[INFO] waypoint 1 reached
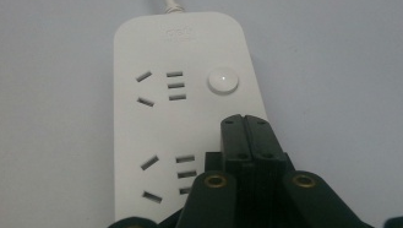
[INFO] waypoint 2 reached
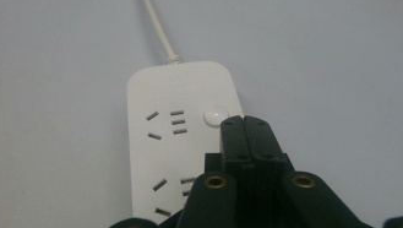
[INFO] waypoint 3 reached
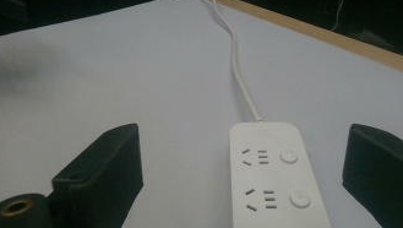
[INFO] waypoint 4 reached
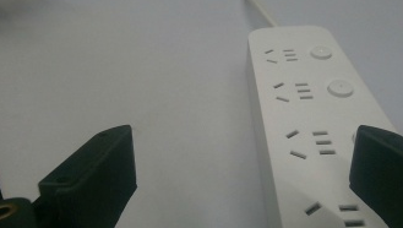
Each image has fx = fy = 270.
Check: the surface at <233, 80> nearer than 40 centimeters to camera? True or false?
true
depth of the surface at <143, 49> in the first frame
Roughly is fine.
13 centimeters
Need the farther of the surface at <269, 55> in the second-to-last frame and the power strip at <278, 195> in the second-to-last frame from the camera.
the surface at <269, 55> in the second-to-last frame
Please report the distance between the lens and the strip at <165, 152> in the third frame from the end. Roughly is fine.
14 centimeters
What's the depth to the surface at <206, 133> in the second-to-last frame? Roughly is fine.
29 centimeters
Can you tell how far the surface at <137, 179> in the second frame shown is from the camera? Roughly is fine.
13 centimeters
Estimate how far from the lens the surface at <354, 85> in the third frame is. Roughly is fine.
35 centimeters
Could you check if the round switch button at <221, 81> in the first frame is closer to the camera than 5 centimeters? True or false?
false
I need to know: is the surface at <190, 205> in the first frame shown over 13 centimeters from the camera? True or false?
false
